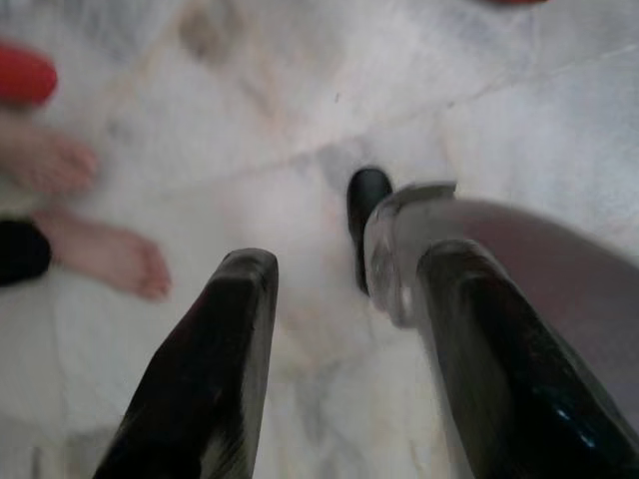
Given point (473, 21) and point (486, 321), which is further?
point (473, 21)

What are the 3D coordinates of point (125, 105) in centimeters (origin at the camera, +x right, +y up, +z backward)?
(-29.2, 19.8, -59.6)

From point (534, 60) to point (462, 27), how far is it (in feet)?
0.380

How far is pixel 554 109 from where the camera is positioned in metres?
0.591

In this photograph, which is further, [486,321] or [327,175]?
[327,175]

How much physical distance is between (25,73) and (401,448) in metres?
0.799

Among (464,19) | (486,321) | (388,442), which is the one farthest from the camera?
(388,442)

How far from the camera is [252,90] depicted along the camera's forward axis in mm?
593

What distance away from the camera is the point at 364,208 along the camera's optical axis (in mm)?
580

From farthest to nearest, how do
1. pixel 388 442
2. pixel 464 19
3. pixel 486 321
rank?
pixel 388 442 → pixel 464 19 → pixel 486 321

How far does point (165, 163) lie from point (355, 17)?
35.1 cm

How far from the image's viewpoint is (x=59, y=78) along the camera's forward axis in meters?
0.596

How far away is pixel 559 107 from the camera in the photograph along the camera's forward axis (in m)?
0.591

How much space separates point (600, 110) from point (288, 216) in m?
0.487

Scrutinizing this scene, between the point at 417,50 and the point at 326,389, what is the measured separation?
0.535 metres

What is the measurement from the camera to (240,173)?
23.80 inches

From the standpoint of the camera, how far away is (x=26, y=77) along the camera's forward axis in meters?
0.562

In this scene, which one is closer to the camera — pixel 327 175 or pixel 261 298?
pixel 261 298

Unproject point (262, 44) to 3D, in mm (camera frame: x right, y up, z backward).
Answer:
(-88, 283, -587)

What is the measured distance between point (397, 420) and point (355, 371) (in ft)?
0.358

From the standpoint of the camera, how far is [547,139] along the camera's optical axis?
23.43 inches

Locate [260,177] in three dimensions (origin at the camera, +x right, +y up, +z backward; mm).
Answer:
(-93, 92, -605)

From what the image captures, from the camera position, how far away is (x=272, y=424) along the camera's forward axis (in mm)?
653
